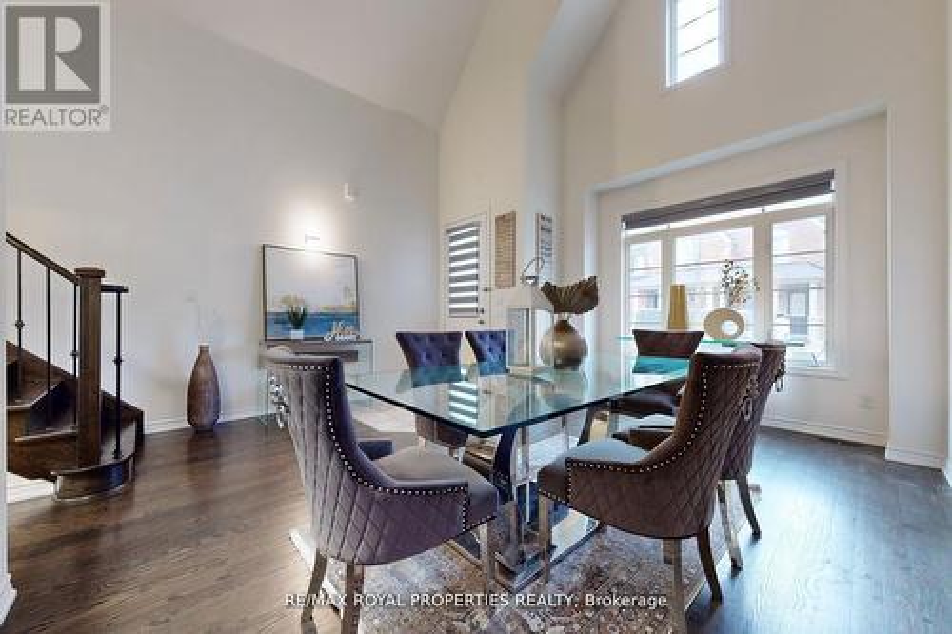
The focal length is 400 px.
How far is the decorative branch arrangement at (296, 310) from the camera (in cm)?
408.0
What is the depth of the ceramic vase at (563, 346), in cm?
238.1
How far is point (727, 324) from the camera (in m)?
3.451
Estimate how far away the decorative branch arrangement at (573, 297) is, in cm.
226.0
